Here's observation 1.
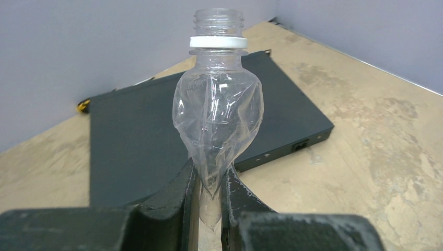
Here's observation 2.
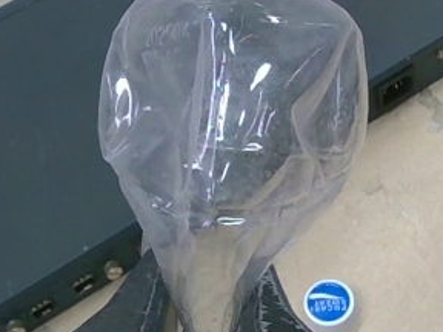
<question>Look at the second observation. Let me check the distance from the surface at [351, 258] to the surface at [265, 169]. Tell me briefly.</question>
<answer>Estimated: 31.0 cm.</answer>
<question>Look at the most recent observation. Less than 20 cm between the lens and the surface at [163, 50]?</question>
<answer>yes</answer>
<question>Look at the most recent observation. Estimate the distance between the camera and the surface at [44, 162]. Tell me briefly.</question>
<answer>46.0 cm or so.</answer>
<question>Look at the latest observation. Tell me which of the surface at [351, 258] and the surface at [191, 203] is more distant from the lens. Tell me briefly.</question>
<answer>Farther: the surface at [351, 258]</answer>
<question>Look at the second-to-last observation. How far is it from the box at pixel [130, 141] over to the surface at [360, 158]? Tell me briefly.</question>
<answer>roughly 43.5 cm</answer>
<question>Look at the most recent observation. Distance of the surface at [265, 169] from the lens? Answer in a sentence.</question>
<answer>The camera is 11.1 cm from the surface at [265, 169].</answer>
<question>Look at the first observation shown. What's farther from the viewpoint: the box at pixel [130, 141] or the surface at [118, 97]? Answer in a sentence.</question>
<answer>The surface at [118, 97], it's more distant.</answer>
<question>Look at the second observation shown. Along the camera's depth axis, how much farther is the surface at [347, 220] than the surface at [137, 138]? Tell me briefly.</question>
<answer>Roughly 30.3 cm farther from the camera.</answer>
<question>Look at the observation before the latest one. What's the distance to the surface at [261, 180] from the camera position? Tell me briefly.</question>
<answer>Roughly 40.6 cm.</answer>
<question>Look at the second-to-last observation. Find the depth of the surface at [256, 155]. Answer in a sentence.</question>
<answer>It's 39.0 cm away.</answer>
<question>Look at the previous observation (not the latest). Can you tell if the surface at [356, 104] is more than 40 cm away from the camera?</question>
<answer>yes</answer>
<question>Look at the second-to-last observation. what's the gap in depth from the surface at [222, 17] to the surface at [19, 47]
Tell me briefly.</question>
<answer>Around 30.3 cm deeper.</answer>
